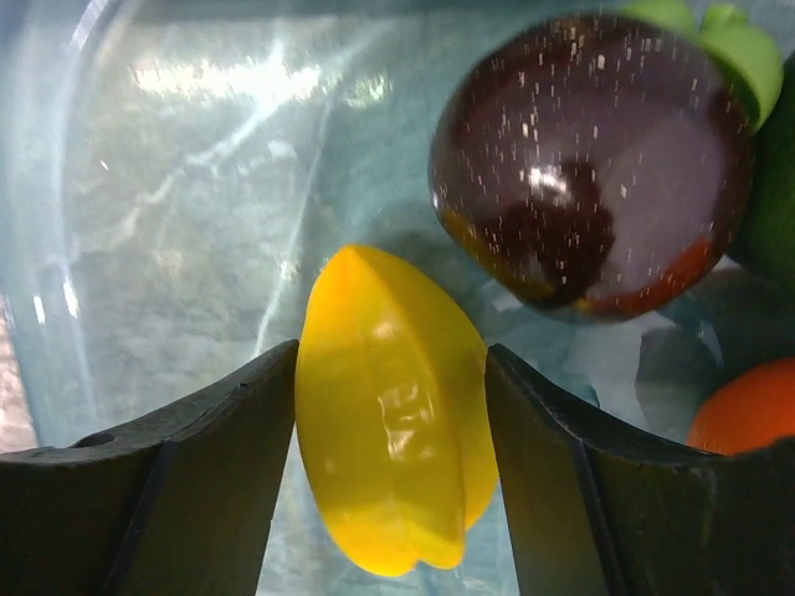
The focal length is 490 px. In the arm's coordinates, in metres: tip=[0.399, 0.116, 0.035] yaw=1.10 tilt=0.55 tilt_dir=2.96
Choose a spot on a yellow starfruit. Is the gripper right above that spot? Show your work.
Yellow starfruit: pixel (391, 460)
Spot straight below the gripper: (389, 355)
Offset right in the picture ≈ 0.008 m
Offset up in the picture ≈ -0.013 m
Picture right, in the arm's axes = (cos(yaw), sin(yaw)) = (cos(1.10), sin(1.10)) = (0.454, 0.891)
Picture up, in the arm's axes = (-sin(yaw), cos(yaw)) = (-0.891, 0.454)
Move = offset right · picture right + offset up · picture up = 0.008 · (0.454, 0.891) + (-0.013) · (-0.891, 0.454) = (0.015, 0.001) m
Goal = tip + move = (0.399, 0.116) + (0.015, 0.001) = (0.414, 0.117) m
Distance to move = √(0.015² + 0.001²) = 0.015 m
Lined up (within 0.02 m)? 0.015 < 0.02, so yes
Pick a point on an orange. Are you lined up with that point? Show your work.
Orange: pixel (747, 410)
Spot straight below the gripper: (389, 355)
Offset right in the picture ≈ 0.096 m
Offset up in the picture ≈ -0.001 m
Picture right, in the arm's axes = (cos(yaw), sin(yaw)) = (cos(1.10), sin(1.10)) = (0.454, 0.891)
Picture up, in the arm's axes = (-sin(yaw), cos(yaw)) = (-0.891, 0.454)
Move = offset right · picture right + offset up · picture up = 0.096 · (0.454, 0.891) + (-0.001) · (-0.891, 0.454) = (0.044, 0.085) m
Goal = tip + move = (0.399, 0.116) + (0.044, 0.085) = (0.443, 0.201) m
Distance to move = √(0.044² + 0.085²) = 0.096 m
Lined up (within 0.02 m)? 0.096 ≥ 0.02, so no
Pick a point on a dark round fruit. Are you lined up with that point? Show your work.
Dark round fruit: pixel (584, 162)
Spot straight below the gripper: (389, 355)
Offset right in the picture ≈ 0.045 m
Offset up in the picture ≈ 0.062 m
Picture right, in the arm's axes = (cos(yaw), sin(yaw)) = (cos(1.10), sin(1.10)) = (0.454, 0.891)
Picture up, in the arm's axes = (-sin(yaw), cos(yaw)) = (-0.891, 0.454)
Move = offset right · picture right + offset up · picture up = 0.045 · (0.454, 0.891) + 0.062 · (-0.891, 0.454) = (-0.035, 0.068) m
Goal = tip + move = (0.399, 0.116) + (-0.035, 0.068) = (0.364, 0.184) m
Distance to move = √((-0.035)² + 0.068²) = 0.076 m
Lined up (within 0.02 m)? 0.076 ≥ 0.02, so no
